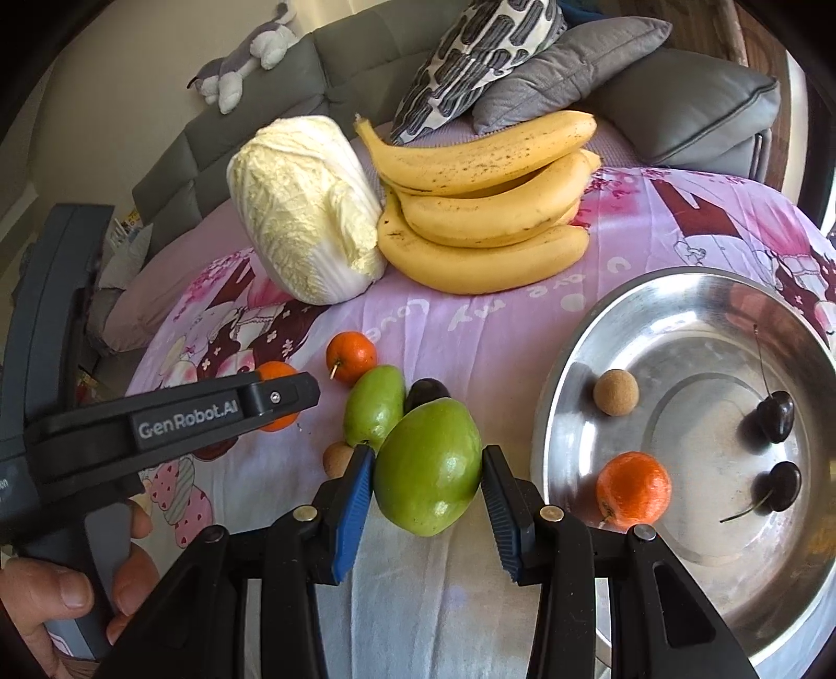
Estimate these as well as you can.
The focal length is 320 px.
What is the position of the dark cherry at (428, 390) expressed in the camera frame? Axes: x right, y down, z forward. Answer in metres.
(0.003, 0.013, 0.188)

